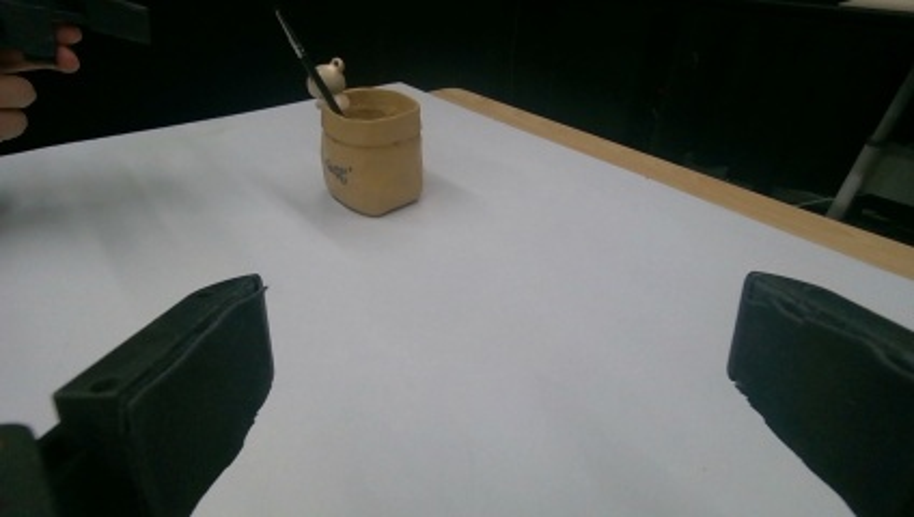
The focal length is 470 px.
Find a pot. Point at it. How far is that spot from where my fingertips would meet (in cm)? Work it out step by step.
Where the fingertips would meet: pixel (493, 285), depth ≈ 11.2 cm
Pot: pixel (371, 151), depth ≈ 33.5 cm
Forward = object depth - fingertip depth = 33.5 - 11.2 = 22.3 cm
Right of the fingertips ≈ -6.9 cm
Down from the fingertips ≈ -8.3 cm
Straight-line distance = √(forward² + right² + down²) = √(22.3² + (-6.9)² + (-8.3)²) = 24.8 cm
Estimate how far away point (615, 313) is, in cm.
28.0
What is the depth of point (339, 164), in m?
0.349
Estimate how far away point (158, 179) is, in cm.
40.6
